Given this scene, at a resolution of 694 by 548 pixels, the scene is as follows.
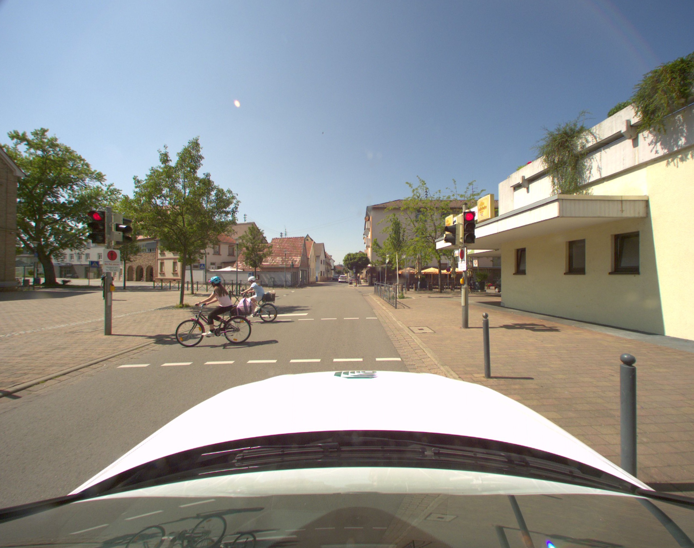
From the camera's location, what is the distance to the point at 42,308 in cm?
1147

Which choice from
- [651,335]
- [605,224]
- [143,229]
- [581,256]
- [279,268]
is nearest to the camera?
[651,335]

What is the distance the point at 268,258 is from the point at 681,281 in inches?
1591

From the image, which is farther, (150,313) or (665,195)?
(150,313)

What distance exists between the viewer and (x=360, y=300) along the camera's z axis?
15.9 m

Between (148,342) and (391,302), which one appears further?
(391,302)

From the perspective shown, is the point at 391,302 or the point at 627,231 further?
the point at 391,302

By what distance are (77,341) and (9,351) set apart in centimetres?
101

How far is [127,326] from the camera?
7824mm

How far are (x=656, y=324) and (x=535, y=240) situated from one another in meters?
4.17

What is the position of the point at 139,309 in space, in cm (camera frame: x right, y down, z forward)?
(-968, 166, 1184)

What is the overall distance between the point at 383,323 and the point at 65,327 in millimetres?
9300

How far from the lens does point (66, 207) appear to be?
27.2 meters

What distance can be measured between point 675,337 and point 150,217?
16.1 m

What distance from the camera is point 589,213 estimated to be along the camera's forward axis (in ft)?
19.1

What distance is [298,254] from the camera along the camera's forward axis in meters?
39.5

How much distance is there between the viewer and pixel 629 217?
238 inches

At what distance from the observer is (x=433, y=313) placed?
935 centimetres

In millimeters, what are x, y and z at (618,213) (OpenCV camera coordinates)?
(6078, -1330, 5930)

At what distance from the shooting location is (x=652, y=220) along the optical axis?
583 centimetres

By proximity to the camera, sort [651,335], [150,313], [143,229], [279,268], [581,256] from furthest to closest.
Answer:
[279,268], [143,229], [150,313], [581,256], [651,335]

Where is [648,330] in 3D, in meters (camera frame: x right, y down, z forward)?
(6.71, 1.29, 5.88)

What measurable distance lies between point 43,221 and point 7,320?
2755 centimetres
